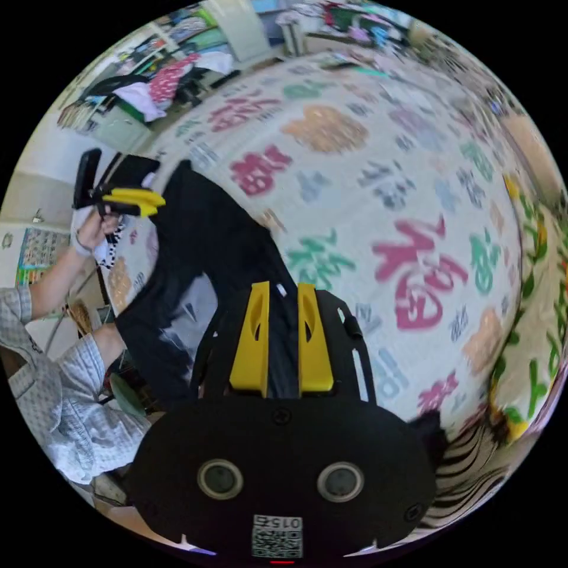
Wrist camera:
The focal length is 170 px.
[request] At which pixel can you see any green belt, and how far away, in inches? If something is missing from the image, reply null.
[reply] null
